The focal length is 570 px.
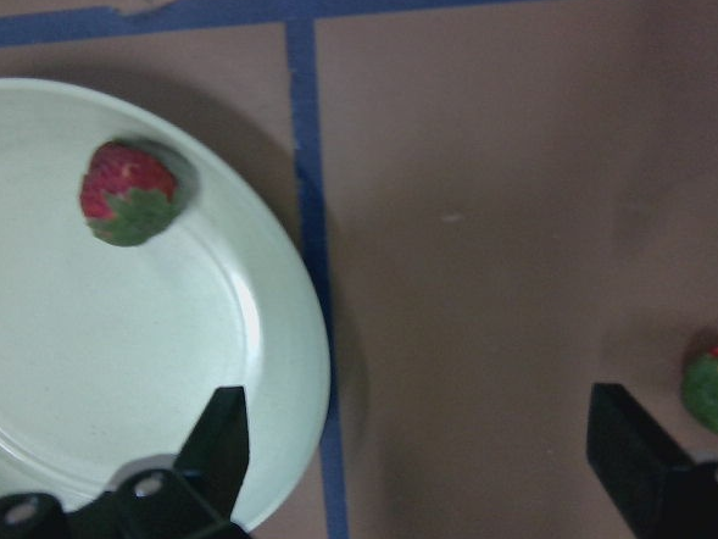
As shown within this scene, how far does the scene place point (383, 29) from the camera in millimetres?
178

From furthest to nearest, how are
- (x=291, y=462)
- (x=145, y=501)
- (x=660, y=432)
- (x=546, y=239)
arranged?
(x=291, y=462), (x=546, y=239), (x=660, y=432), (x=145, y=501)

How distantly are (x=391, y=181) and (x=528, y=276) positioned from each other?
59 millimetres

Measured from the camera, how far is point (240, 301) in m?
0.210

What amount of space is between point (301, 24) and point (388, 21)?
2.7 centimetres

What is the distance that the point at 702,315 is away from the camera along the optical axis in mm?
197

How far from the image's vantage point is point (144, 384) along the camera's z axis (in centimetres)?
23.1

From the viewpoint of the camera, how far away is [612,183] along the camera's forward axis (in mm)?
185

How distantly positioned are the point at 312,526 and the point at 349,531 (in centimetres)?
1.6

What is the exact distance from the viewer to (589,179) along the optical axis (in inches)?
7.29

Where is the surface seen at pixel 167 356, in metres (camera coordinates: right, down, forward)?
(-0.074, 0.034, 0.225)

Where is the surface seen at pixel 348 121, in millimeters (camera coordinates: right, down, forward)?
(-4, -49, 189)

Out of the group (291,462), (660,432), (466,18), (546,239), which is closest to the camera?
(660,432)

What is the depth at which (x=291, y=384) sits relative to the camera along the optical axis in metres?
0.213

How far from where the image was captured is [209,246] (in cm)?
20.3

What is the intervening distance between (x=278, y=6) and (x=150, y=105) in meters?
0.056

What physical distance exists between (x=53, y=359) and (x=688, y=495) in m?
0.225

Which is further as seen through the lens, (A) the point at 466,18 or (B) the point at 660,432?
(A) the point at 466,18

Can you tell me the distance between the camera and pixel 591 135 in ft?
0.591

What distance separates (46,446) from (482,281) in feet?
0.647

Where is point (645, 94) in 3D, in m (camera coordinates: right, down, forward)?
(0.089, -0.054, 0.174)

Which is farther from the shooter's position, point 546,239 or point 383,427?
point 383,427

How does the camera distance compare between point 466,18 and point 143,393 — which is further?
point 143,393
